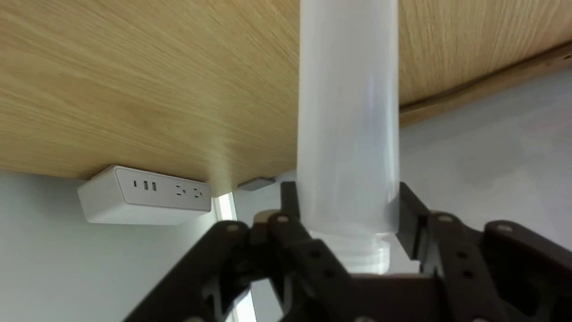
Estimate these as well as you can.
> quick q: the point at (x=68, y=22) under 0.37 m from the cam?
Yes.
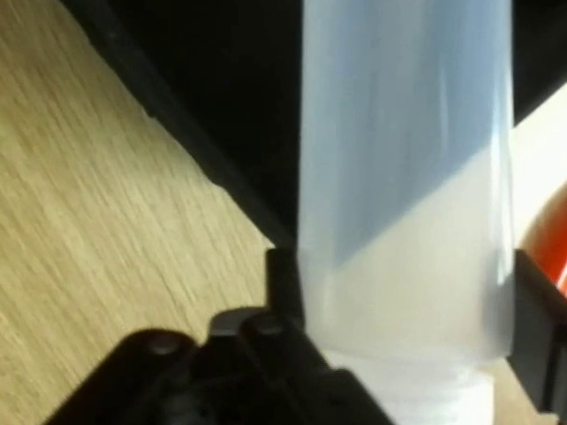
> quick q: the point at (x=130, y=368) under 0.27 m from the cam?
Yes.
